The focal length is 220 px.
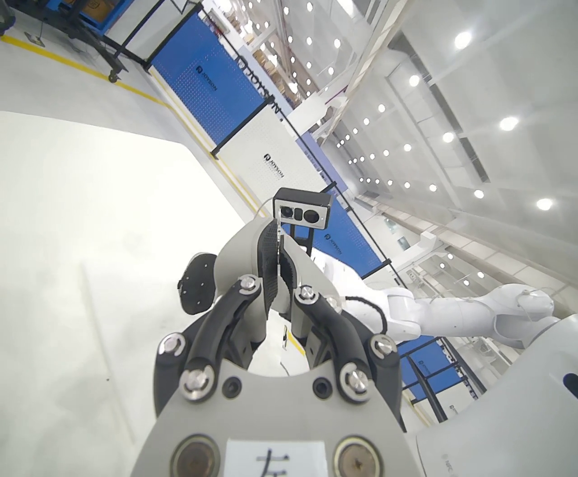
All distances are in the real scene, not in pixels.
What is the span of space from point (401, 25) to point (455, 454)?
563.9 cm

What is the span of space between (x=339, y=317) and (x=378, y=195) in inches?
298.30

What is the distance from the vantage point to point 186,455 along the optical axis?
4.8 centimetres

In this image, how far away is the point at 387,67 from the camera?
4494 mm

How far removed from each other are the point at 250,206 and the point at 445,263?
535.4 centimetres

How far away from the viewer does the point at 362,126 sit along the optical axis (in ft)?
20.49

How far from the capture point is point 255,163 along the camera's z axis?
3004 millimetres

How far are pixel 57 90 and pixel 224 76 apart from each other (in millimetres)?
1997

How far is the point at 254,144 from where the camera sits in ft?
9.57

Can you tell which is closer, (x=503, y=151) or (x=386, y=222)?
(x=503, y=151)

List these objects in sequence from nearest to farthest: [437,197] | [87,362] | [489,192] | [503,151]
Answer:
[87,362] → [503,151] → [489,192] → [437,197]

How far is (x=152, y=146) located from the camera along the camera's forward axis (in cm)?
50.6

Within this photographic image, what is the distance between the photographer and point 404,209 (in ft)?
21.22

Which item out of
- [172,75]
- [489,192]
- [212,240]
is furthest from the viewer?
[489,192]

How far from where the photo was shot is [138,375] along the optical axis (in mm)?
220

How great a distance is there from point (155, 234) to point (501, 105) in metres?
5.23

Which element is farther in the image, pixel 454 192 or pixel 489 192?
pixel 454 192

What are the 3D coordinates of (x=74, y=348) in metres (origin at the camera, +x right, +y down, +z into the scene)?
(-0.193, 0.103, 0.187)

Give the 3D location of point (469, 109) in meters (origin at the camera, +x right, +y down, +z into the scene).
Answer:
(3.440, -2.348, 3.670)

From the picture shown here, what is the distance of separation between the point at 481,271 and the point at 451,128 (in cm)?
325.4

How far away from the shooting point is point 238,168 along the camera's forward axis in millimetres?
3076

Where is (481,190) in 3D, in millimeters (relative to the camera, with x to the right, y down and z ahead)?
(4337, -1032, 4432)
